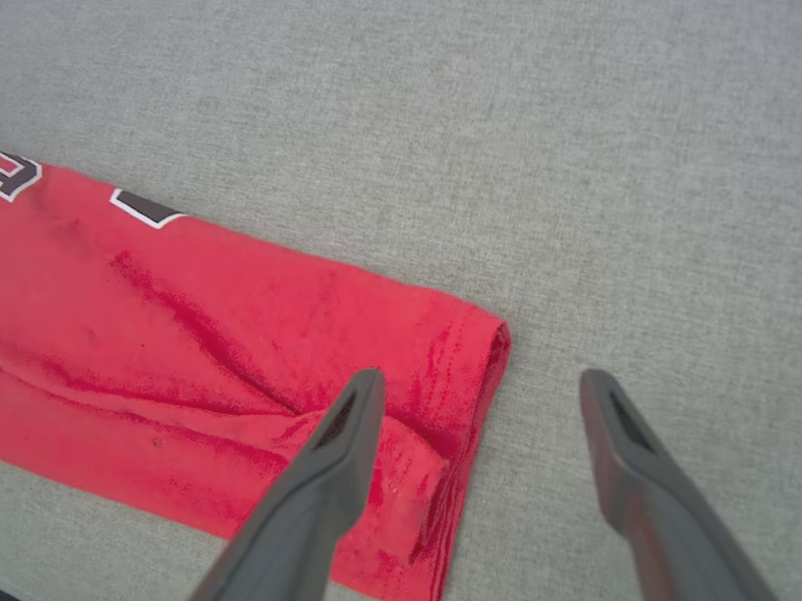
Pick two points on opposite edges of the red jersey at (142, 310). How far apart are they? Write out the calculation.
Real size: about 12.4 cm
Edge pixels: (78, 488), (178, 212)
Size in the image = sqrt((178 - 78)^2 + (488 - 212)^2) = 294 px
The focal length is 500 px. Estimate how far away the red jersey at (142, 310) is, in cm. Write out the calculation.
Depth = focal length * real size / size in the image = 500 * 12.4 / 294 = 21.1 cm
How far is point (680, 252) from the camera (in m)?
0.18
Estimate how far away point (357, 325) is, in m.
0.18
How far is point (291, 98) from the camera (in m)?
0.22
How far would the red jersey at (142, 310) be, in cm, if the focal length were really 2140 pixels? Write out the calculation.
Depth = focal length * real size / size in the image = 2140 * 12.4 / 294 = 90.3 cm
